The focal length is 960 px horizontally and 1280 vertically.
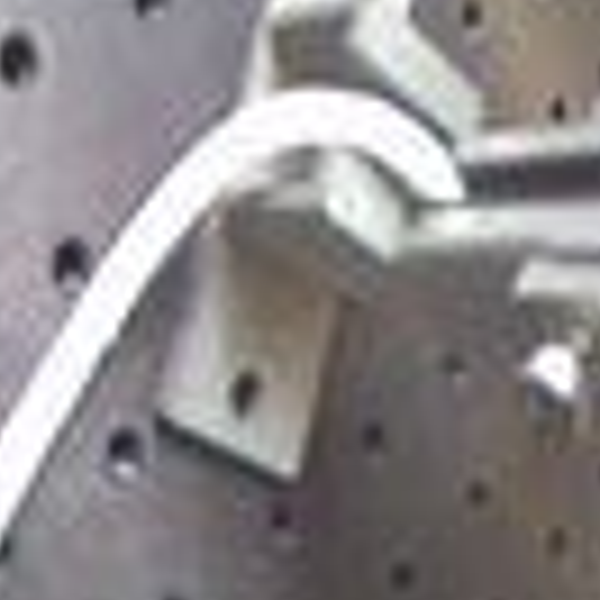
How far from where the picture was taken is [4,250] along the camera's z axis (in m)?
0.13

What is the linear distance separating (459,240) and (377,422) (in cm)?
6.5

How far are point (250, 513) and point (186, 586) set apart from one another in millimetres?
15

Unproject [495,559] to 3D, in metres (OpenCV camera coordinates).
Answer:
(0.044, 0.044, 0.211)

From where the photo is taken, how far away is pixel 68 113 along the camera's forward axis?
0.14 m

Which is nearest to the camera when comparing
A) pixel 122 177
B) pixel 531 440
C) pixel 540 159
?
pixel 540 159

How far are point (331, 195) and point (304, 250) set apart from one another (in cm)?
2.0

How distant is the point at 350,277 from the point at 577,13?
9.9 centimetres

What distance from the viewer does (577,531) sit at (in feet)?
0.76

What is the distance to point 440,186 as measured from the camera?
0.14 metres

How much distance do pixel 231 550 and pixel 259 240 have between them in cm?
4.0

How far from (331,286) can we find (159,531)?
44mm

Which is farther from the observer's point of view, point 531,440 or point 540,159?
point 531,440

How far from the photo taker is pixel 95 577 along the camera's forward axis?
14.6cm

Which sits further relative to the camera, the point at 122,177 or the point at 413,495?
the point at 413,495

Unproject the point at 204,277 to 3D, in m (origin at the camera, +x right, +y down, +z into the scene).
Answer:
(-0.015, -0.003, 0.153)

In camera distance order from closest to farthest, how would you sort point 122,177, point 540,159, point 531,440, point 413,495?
point 540,159, point 122,177, point 413,495, point 531,440

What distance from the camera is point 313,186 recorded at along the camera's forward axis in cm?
13.6

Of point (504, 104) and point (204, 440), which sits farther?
point (504, 104)

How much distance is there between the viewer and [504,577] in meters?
0.21

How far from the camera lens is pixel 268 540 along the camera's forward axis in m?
0.17

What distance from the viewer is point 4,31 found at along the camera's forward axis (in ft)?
0.43

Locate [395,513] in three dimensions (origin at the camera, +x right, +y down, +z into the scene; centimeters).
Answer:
(1.9, 3.2, 18.9)
